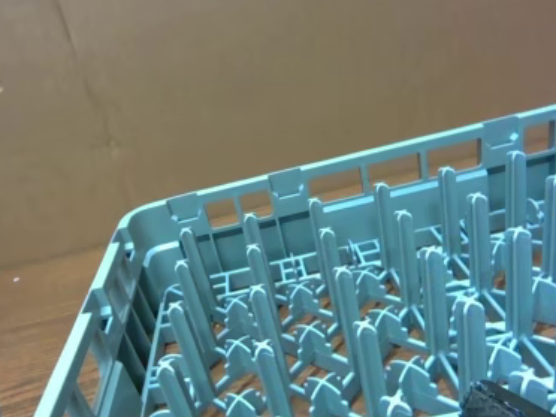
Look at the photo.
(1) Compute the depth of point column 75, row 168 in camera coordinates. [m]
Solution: 0.578
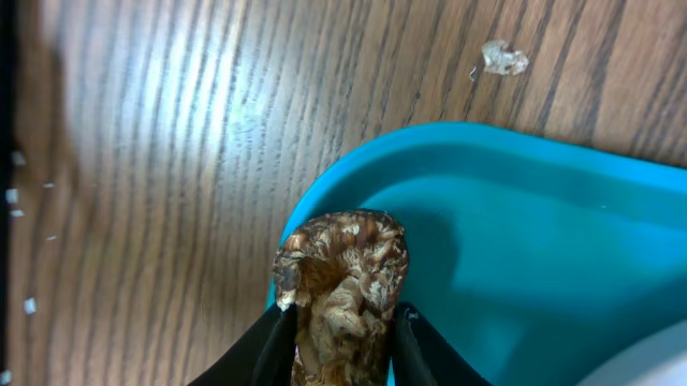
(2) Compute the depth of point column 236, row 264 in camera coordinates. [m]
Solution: 0.123
